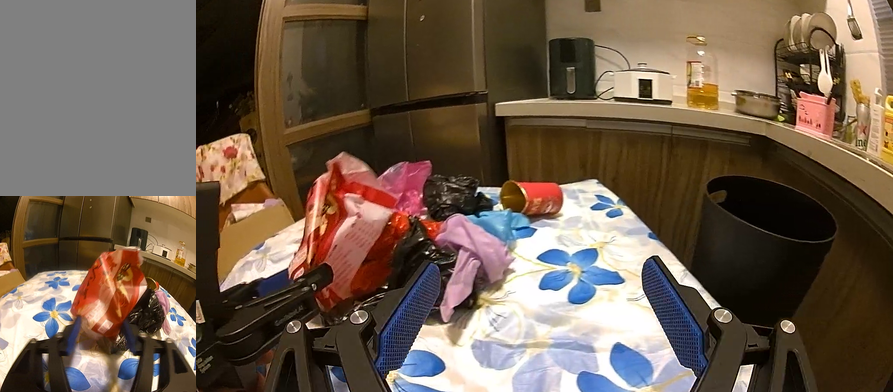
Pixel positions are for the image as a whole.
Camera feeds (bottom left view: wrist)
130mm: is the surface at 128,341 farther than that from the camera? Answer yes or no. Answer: No
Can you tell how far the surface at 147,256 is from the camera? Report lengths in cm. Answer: 72.5
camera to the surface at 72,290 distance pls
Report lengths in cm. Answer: 27.8
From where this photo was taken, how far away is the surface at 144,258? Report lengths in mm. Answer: 762
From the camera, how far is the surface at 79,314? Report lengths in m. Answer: 0.111
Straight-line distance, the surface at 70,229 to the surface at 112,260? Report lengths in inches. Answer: 40.9
